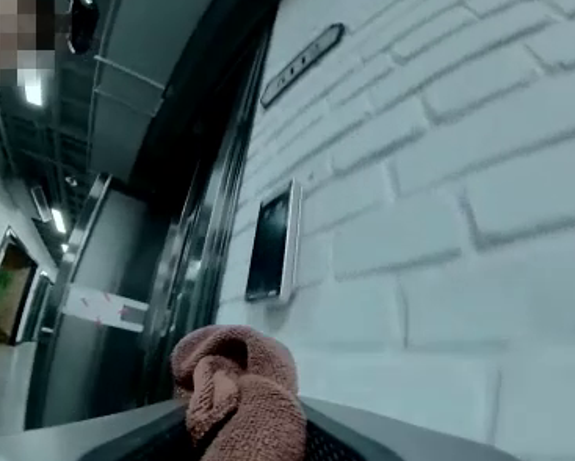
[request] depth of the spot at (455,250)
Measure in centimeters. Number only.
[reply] 16.8
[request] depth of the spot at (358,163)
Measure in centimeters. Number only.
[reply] 29.3
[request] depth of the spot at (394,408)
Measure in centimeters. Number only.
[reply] 14.3
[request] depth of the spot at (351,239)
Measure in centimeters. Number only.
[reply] 25.5
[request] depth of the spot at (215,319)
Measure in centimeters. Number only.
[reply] 38.4
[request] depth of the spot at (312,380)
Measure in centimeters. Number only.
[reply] 20.9
